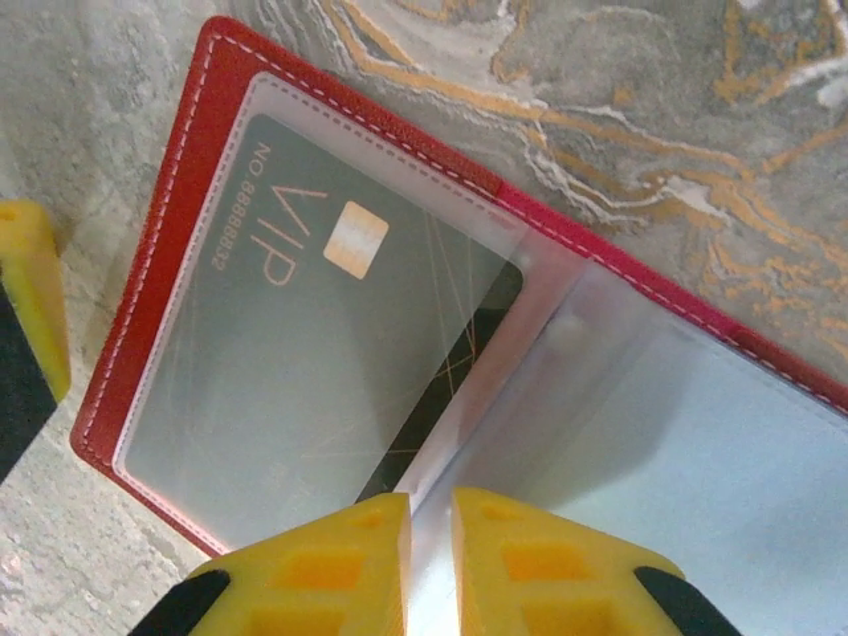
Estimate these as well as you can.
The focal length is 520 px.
Measure the width of the thin credit card @ (337, 312) from the image.
a. 10.3 centimetres b. 6.0 centimetres
Answer: b.
Tell me how far into the scene the thin credit card @ (337, 312) sits, measured from the camera.
a. 9.9 centimetres b. 15.8 centimetres c. 6.3 centimetres d. 25.0 centimetres
Answer: a.
